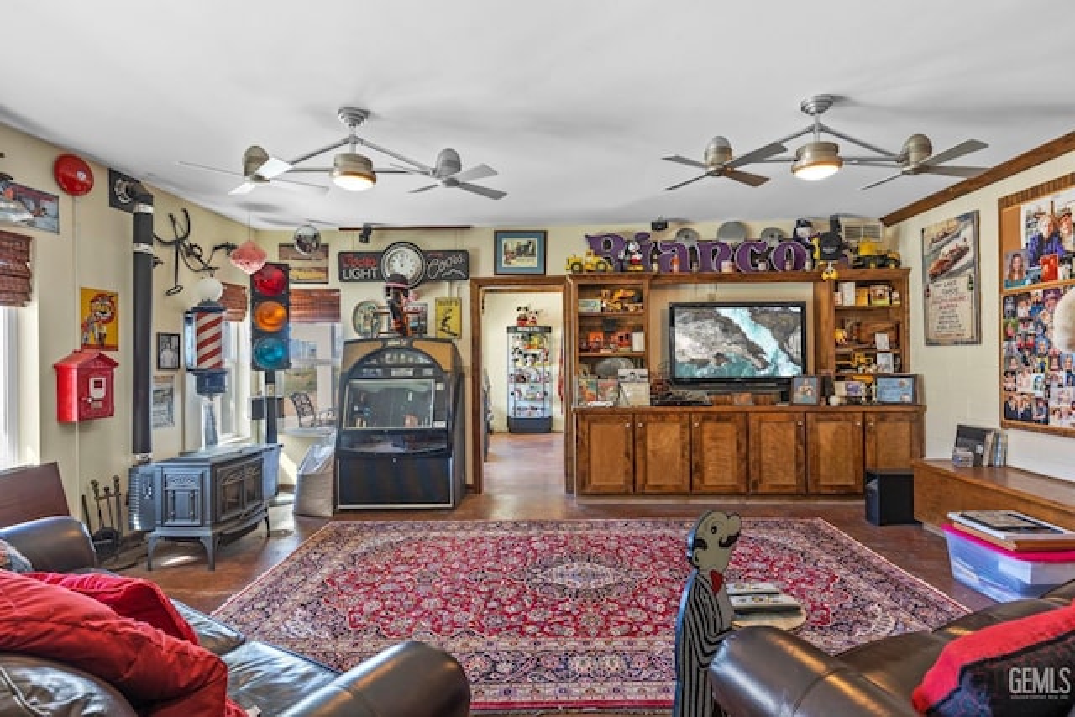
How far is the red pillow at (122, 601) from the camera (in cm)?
109.7
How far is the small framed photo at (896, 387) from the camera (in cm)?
492.6
